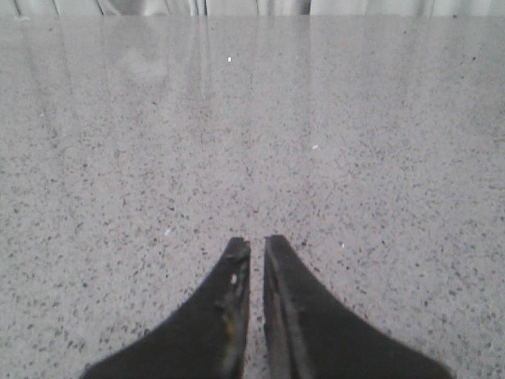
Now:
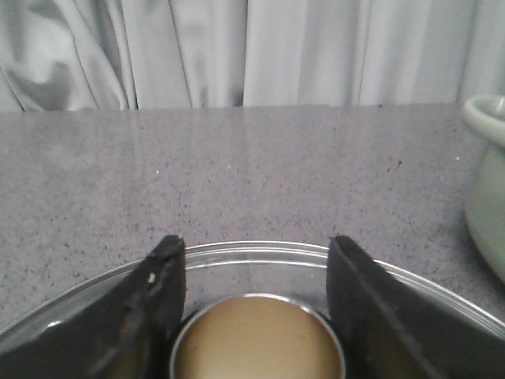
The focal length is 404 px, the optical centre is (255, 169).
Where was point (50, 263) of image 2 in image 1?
[140, 112]
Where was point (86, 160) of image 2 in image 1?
[163, 49]
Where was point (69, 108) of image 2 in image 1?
[143, 13]
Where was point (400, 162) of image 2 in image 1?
[473, 59]
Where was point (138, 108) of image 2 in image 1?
[207, 13]
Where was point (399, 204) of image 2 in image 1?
[470, 88]
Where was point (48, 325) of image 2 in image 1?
on the gripper
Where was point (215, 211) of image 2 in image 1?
[284, 87]
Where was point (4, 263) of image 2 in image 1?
[102, 110]
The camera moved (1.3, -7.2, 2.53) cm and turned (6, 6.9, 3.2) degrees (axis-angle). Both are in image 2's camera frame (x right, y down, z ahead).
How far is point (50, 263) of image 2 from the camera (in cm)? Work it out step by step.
Match in image 1: (140, 112)
Lens distortion: small
Without the rotation = (140, 112) rotated by (-6, -6.9, -3.2) degrees = (85, 161)
Disparity in y = 161 - 263 = -102 px
Pixels from centre = 161 - 169 = -8 px
Depth = (focal length · move down - pixels from centre · move ahead) / disparity = (404 · (-7.2) - (-8) · 2.53) / (-102) = (-2908.8 - (-20.24)) / (-102) = -2888.56 / (-102) = 28.3 cm
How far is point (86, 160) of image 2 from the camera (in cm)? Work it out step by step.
Match in image 1: (163, 49)
Lens distortion: small
Without the rotation = (163, 49) rotated by (-6, -6.9, -3.2) degrees = (108, 97)
Disparity in y = 97 - 160 = -63 px
Pixels from centre = 97 - 169 = -72 px
Depth = (focal length · move down - pixels from centre · move ahead) / disparity = (404 · (-7.2) - (-72) · 2.53) / (-63) = (-2908.8 - (-182.16)) / (-63) = -2726.64 / (-63) = 43.3 cm
